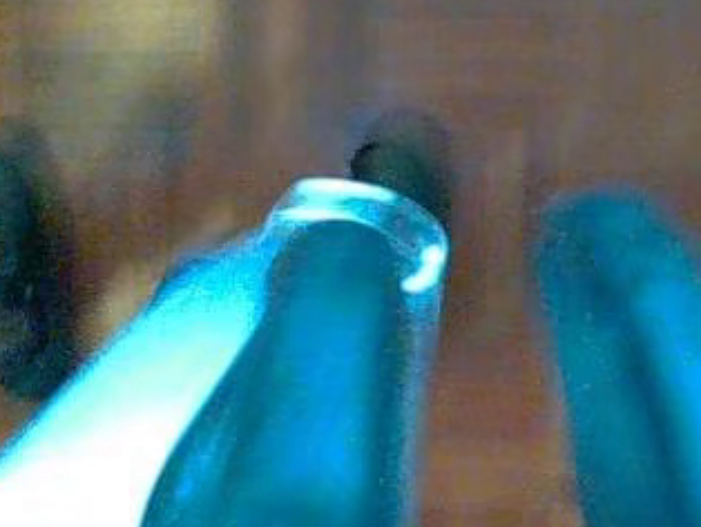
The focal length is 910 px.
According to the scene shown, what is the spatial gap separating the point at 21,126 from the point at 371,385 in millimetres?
655

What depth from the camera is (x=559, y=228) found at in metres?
0.09

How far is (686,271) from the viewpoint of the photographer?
7.4 cm

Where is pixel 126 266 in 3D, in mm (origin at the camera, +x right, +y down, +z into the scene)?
(-163, 1, 685)

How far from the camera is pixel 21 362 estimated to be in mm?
688

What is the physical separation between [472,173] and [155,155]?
0.750ft

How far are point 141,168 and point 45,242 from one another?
89 millimetres

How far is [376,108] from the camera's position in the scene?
2.103ft

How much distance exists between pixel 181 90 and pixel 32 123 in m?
0.11

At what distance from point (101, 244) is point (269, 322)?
2.073 feet

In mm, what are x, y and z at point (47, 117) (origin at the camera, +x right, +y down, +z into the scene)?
(-215, -106, 666)

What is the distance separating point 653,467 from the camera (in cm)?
6.2

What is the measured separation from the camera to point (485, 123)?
635 mm

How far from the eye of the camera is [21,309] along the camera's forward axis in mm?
666

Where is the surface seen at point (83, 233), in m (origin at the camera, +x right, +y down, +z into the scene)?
(-0.193, -0.023, 0.682)

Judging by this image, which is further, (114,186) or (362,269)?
(114,186)

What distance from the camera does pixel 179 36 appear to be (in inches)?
25.41

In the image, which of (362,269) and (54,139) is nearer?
(362,269)

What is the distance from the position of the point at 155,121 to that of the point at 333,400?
2.033 ft

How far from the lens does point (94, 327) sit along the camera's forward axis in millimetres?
699
